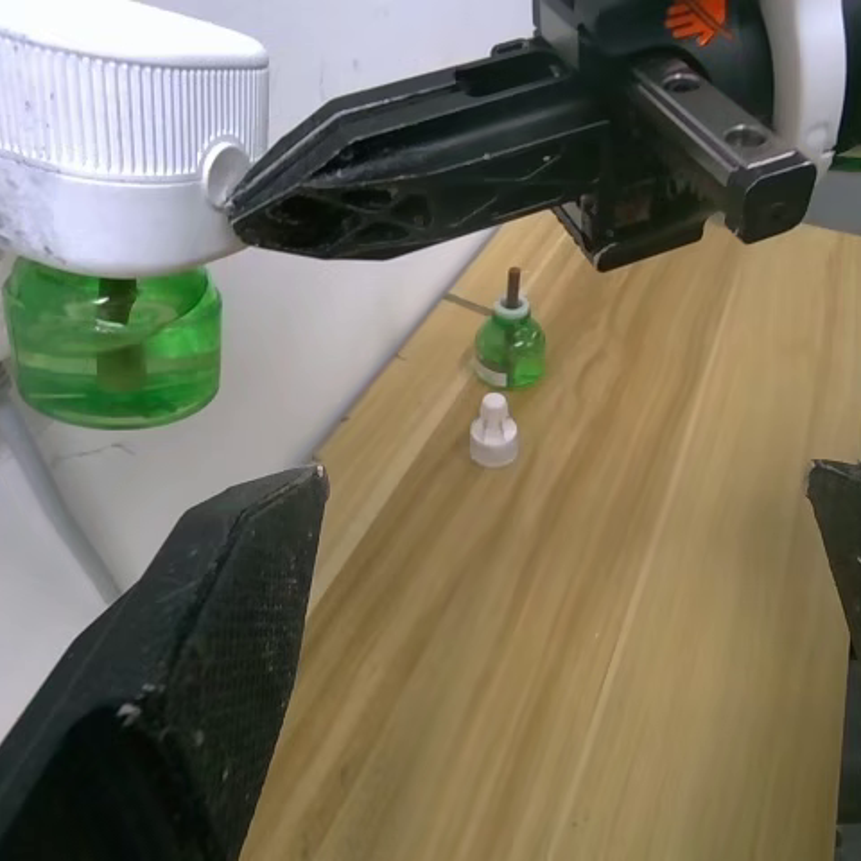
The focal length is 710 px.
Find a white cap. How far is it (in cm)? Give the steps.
Location: (492, 433)
Endpoints: (470, 430), (517, 430)
Size in the image = 517 - 470 = 47 px
True size: about 2.5 cm
Depth = focal length * true size / size in the image = 710 * 2.5 / 47 = 37.8 cm
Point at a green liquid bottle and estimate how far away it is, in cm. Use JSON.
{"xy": [112, 343], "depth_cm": 14.0}
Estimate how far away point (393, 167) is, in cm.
12.9
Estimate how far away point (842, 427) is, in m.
0.42
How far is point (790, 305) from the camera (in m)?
0.51
